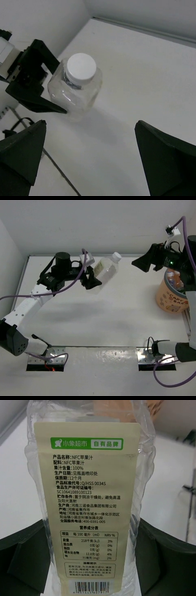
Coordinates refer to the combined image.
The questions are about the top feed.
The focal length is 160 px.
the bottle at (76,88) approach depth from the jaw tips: 87 millimetres
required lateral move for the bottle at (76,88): Left
